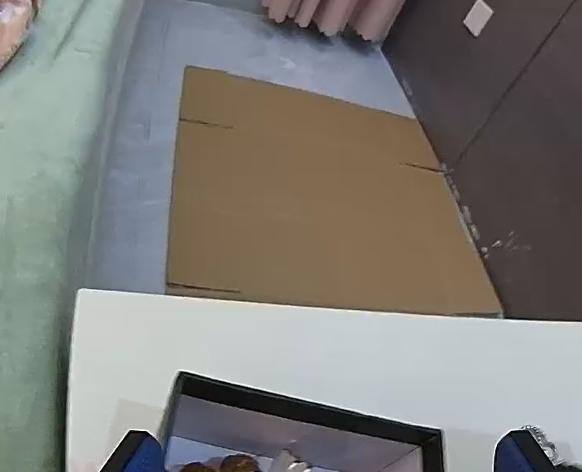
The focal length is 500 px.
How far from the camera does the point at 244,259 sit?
861 mm

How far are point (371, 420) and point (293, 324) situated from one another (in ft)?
0.298

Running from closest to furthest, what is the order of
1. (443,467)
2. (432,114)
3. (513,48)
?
(443,467), (513,48), (432,114)

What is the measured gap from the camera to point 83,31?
0.398 meters

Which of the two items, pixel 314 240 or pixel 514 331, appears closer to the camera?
pixel 514 331

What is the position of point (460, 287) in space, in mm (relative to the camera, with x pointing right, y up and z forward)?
(348, -102, 993)

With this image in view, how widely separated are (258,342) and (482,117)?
1.064 m

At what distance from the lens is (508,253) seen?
99.7 cm

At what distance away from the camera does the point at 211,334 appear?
0.778ft

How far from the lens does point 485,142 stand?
111.7cm

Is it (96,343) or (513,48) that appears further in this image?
(513,48)

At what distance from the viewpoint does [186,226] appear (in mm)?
870

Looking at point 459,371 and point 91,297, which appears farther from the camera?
point 459,371

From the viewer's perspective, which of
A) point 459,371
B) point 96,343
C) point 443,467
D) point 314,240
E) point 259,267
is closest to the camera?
point 443,467

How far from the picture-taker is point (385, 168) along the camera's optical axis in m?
1.181

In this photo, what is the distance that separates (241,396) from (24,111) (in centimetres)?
26.1

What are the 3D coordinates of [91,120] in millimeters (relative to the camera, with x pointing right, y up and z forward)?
(-146, 87, 344)

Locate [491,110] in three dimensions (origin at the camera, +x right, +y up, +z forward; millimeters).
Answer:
(467, 310, 1105)

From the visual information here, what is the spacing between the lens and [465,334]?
0.295 meters

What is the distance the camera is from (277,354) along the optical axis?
0.243 m

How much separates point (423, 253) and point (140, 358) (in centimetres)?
87.8

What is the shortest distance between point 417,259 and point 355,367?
78.5 cm

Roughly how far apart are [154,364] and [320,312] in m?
0.095
